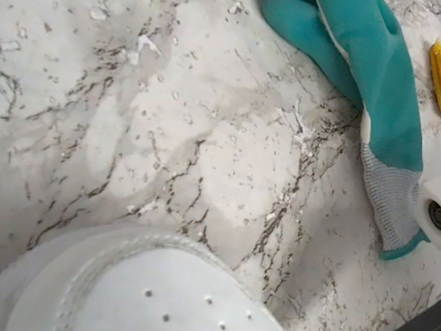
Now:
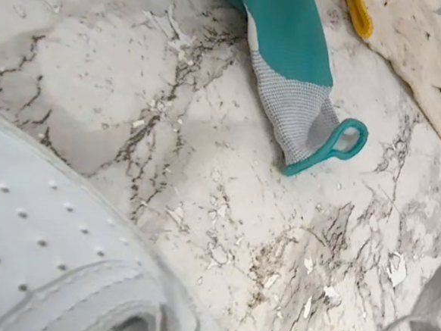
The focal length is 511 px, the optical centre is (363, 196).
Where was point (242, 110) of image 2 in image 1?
[349, 196]
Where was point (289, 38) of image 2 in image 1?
[394, 131]
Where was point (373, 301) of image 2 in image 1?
out of view
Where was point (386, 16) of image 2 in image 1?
out of view
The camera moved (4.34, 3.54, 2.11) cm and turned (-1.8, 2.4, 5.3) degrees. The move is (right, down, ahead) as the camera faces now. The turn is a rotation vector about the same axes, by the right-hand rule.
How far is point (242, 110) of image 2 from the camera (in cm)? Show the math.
Match in image 1: (349, 196)
Lens distortion: small, but non-square pixels can throw off triangulation
Depth by eye: about 27.1 cm
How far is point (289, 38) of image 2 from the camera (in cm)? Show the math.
Match in image 1: (394, 131)
Lens distortion: small, but non-square pixels can throw off triangulation
Depth by eye: about 28.7 cm
